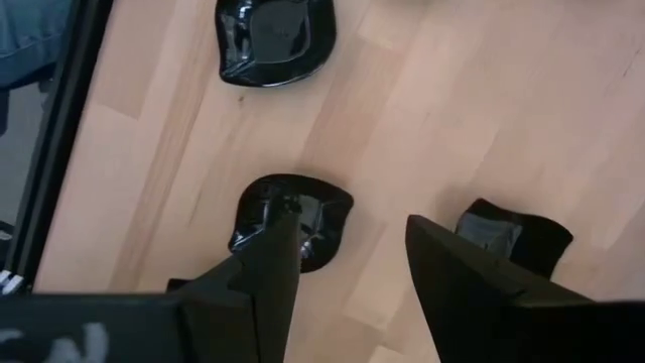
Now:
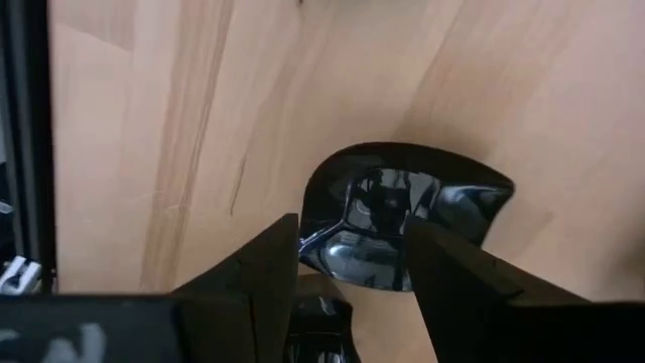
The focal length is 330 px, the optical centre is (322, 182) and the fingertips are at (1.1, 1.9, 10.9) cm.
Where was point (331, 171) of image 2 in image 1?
[254, 191]
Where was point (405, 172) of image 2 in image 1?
[294, 192]
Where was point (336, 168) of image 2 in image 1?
[256, 190]
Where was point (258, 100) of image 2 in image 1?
[212, 153]
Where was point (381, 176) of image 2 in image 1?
[282, 195]
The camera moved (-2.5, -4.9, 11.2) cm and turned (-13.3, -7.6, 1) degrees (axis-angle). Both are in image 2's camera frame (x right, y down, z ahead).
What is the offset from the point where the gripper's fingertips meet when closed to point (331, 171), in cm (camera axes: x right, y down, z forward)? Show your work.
Match in image 1: (254, 191)
Lens distortion: small
Corrected for the turn = (254, 191) rotated by (13.3, 7.6, -1) degrees = (297, 115)
Disparity in y = 115 - 171 = -56 px
Pixels from centre = 115 - 182 = -67 px
Depth = (focal length · move down - pixels from centre · move ahead) / disparity = (330 · (-4.9) - (-67) · 11.2) / (-56) = (-1617 - (-750.4)) / (-56) = -866.6 / (-56) = 15.5 cm
Right of the camera = (x - centre x) · depth / focal length = (331 - 322) · 15.5 / 330 = 0.4 cm
Down from the camera = (y - centre y) · depth / focal length = (171 - 182) · 15.5 / 330 = -0.5 cm
Offset = (right, down, depth) - fingertips = (0.4, -0.5, 15.5) - (1.1, 1.9, 10.9) = (-0.7, -2.4, 4.6) cm
Is that point where the fingertips would close? no
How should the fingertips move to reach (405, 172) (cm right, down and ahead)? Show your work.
Match in image 1: (294, 192)
Lens distortion: small
Corrected for the turn = (294, 192) rotated by (13.3, 7.6, -1) degrees = (337, 115)
Disparity in x = 337 - 405 = -68 px
Pixels from centre = 337 - 322 = 15 px
Depth = (focal length · move right - pixels from centre · move ahead) / disparity = (330 · (-2.5) - 15 · 11.2) / (-68) = (-825 - 168) / (-68) = -993 / (-68) = 14.6 cm
Right of the camera = (x - centre x) · depth / focal length = (405 - 322) · 14.6 / 330 = 3.7 cm
Down from the camera = (y - centre y) · depth / focal length = (172 - 182) · 14.6 / 330 = -0.4 cm
Offset = (right, down, depth) - fingertips = (3.7, -0.4, 14.6) - (1.1, 1.9, 10.9) = (2.6, -2.3, 3.7) cm
Is that point where the fingertips would close? no
